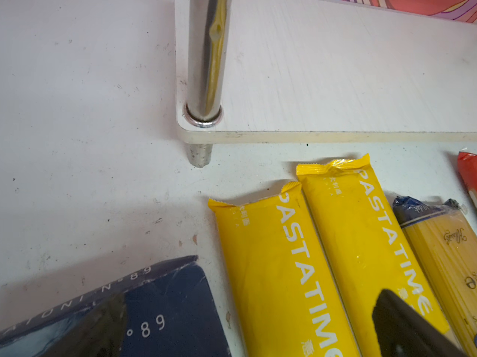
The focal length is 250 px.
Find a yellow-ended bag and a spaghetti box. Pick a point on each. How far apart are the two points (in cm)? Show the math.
Yellow-ended bag: at (302, 348), depth: about 17.1 cm
Spaghetti box: at (175, 354), depth: about 12.6 cm
Offset in the image plane: about 7.8 cm
Depth offset = 17.1 - 12.6 = 4.5 cm
Straight-line distance = sqrt(offset in the image plane^2 + depth offset^2) = sqrt(7.8^2 + 4.5^2) = 9.0 cm
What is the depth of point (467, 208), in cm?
30.2
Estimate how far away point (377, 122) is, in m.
0.241
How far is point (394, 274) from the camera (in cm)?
21.3
